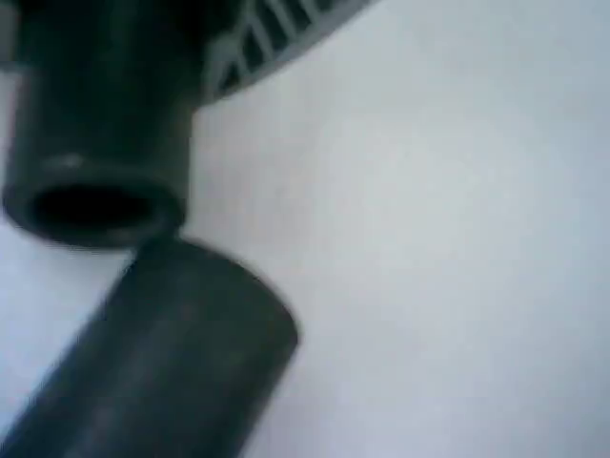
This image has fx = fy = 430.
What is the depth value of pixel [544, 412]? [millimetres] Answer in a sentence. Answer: The camera is 152 millimeters from pixel [544, 412].
